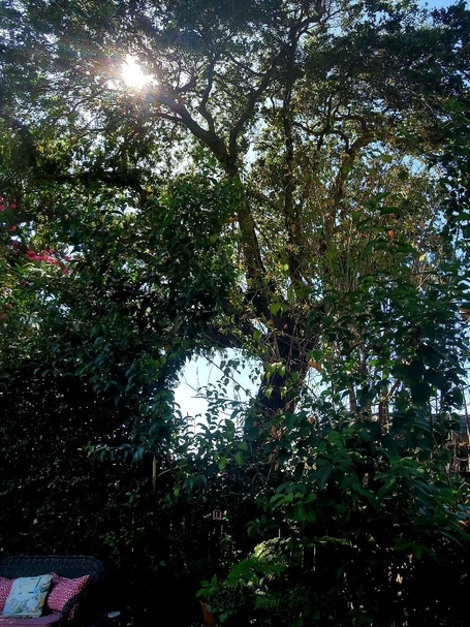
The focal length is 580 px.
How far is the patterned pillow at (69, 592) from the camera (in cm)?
442.6
